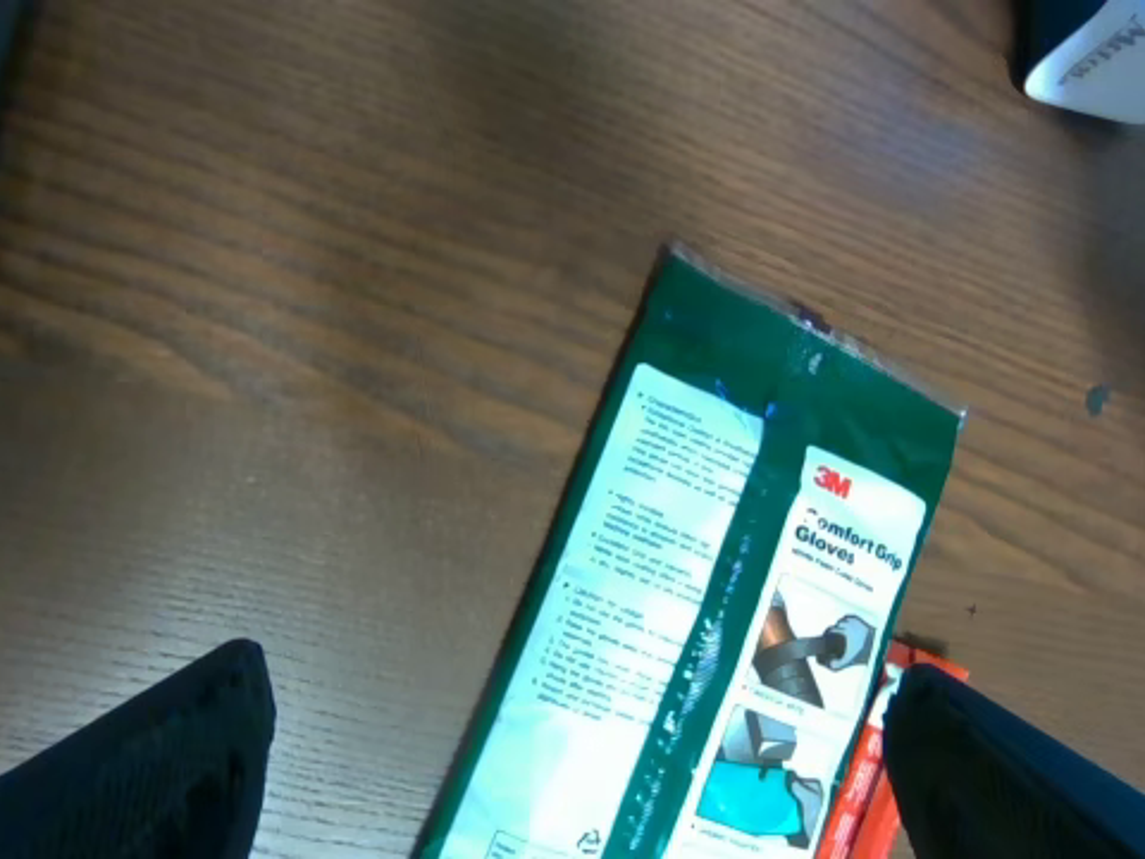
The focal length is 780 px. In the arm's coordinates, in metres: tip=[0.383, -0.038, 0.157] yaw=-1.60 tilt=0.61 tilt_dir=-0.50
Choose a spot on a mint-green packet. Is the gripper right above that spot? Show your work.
Mint-green packet: pixel (671, 717)
Spot straight below the gripper: (419, 571)
Error right in the image ≈ 0.081 m
Error up in the image ≈ -0.048 m
Image right, in the arm's axes = (cos(yaw), sin(yaw)) = (cos(-1.60), sin(-1.60)) = (-0.029, -1.000)
Image up, in the arm's axes = (-sin(yaw), cos(yaw)) = (1.000, -0.029)
Move = error right × image right + error up × image up = 0.081 × (-0.029, -1.000) + (-0.048) × (1.000, -0.029) = (-0.050, -0.080) m
New position = tip + move = (0.383, -0.038) + (-0.050, -0.080) = (0.333, -0.118) m
Length of the move = √((-0.050)² + (-0.080)²) = 0.094 m
Lined up (within 0.02 m)? 0.094 ≥ 0.02, so no
